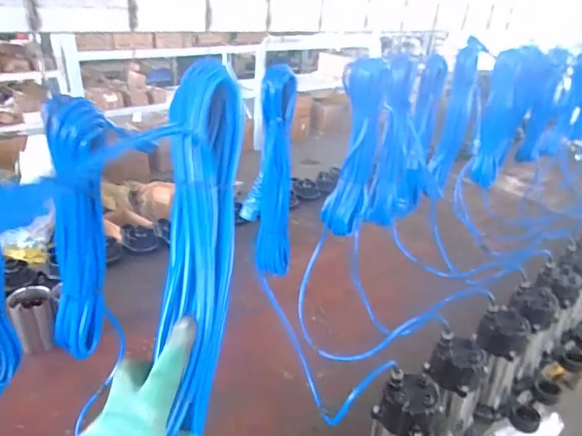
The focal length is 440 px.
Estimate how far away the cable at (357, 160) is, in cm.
90.9
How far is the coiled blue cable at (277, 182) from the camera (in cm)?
73.6
